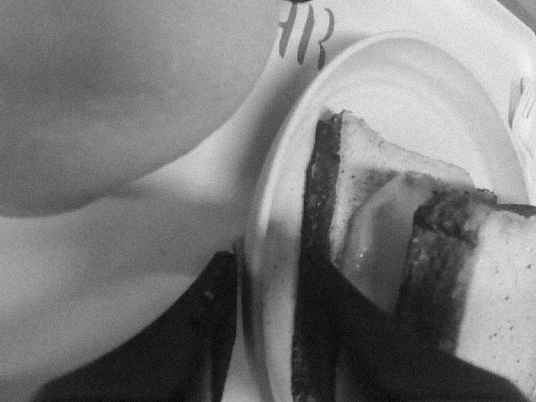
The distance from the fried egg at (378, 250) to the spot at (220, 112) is 3 in.
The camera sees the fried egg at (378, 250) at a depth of 5 in.
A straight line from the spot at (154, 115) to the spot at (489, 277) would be 4 in long.
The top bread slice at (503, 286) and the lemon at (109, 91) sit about 5 in from each other.
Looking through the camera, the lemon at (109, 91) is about 3 in away.
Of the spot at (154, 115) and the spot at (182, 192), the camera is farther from the spot at (182, 192).
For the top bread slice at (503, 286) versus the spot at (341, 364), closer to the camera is the spot at (341, 364).
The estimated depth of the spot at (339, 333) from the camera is 3 in.
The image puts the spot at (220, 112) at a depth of 3 in.
